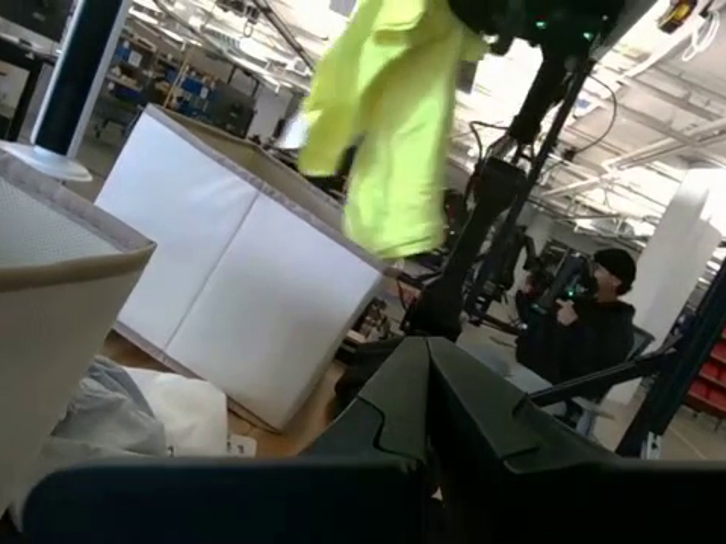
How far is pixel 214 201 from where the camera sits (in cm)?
48.0

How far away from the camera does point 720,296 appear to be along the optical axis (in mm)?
682

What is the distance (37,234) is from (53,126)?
2472 mm

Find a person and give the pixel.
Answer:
(595, 302)

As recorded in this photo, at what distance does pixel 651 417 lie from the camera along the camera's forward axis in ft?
2.381

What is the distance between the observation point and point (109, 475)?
0.035 m

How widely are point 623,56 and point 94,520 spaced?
4.780 metres

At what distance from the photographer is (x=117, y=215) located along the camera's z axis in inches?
19.78

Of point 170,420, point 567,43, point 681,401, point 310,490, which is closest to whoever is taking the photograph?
point 310,490

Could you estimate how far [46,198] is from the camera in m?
0.215

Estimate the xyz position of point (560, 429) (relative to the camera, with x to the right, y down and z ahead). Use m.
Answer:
(0.026, 0.021, 0.064)

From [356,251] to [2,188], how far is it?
0.958 ft

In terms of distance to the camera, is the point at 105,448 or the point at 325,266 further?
the point at 325,266

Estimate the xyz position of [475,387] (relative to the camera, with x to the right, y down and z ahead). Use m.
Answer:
(0.018, 0.019, 0.078)

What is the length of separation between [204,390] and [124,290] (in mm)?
254

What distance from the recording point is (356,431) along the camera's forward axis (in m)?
0.063

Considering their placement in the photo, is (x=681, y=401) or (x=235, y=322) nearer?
(x=235, y=322)

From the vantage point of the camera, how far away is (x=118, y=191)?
0.498m
